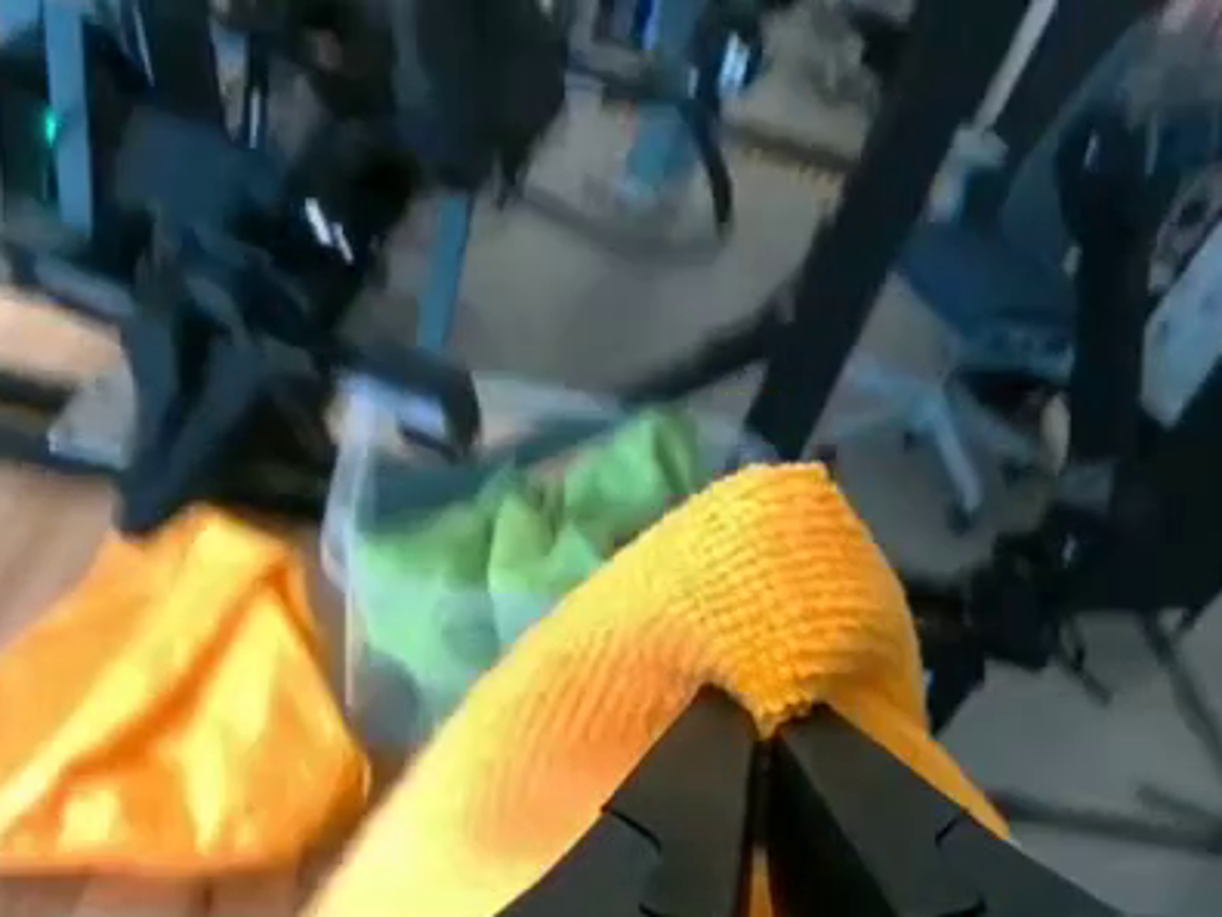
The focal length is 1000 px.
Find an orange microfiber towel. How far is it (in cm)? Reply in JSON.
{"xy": [146, 754], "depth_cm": 50.4}
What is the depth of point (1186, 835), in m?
2.039
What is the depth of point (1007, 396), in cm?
300.0
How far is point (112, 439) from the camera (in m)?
0.652
